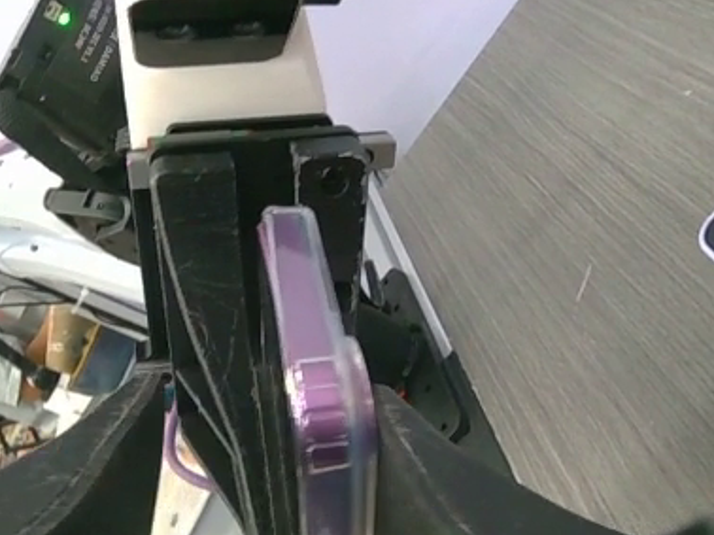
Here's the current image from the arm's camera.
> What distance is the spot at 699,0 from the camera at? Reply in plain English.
The camera is separated from the spot at 699,0 by 487 mm.
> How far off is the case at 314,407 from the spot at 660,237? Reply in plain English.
The distance from the spot at 660,237 to the case at 314,407 is 354 mm.
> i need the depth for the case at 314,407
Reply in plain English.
The image puts the case at 314,407 at a depth of 121 mm.
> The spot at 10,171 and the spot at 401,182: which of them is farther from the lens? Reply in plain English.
Between the spot at 10,171 and the spot at 401,182, the object deeper in the scene is the spot at 401,182.
